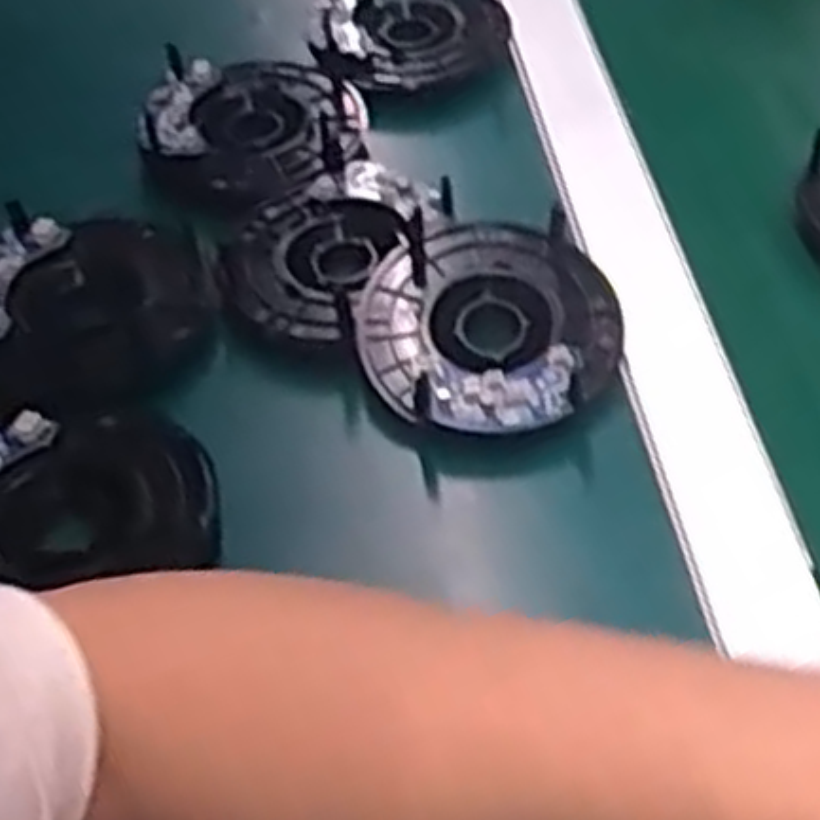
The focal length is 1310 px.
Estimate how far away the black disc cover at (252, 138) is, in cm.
60.4
